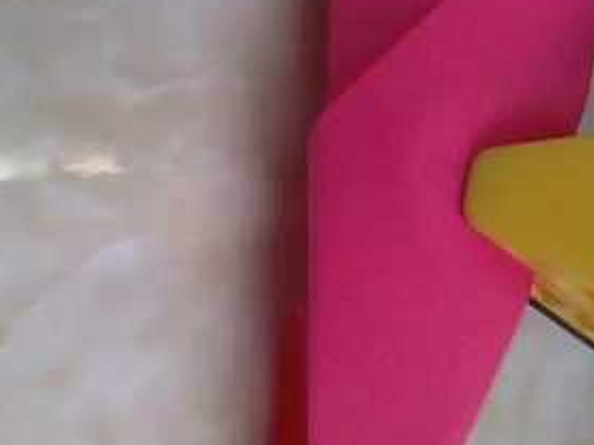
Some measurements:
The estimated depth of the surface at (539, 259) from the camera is 150 millimetres.
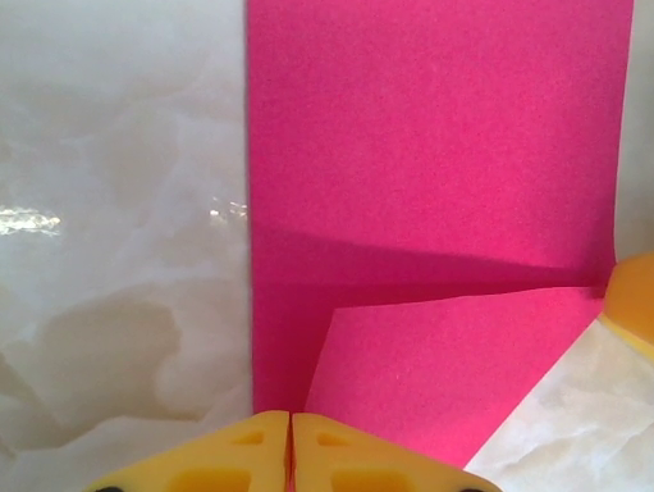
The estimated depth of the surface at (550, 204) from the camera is 124 millimetres.
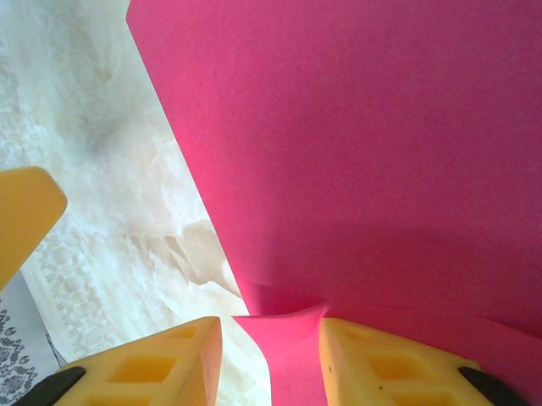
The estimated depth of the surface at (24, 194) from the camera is 85 millimetres.
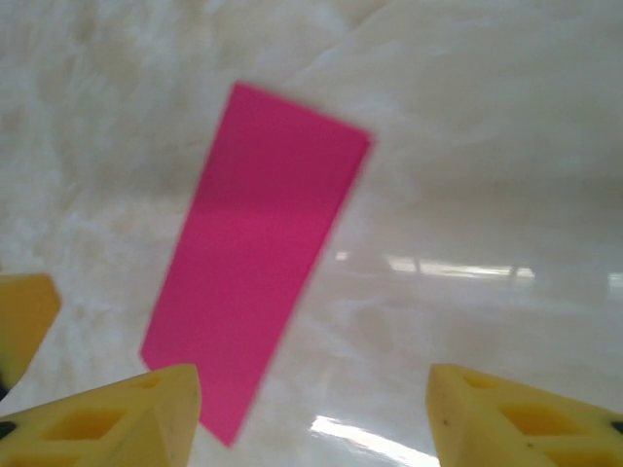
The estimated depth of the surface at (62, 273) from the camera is 314 millimetres.
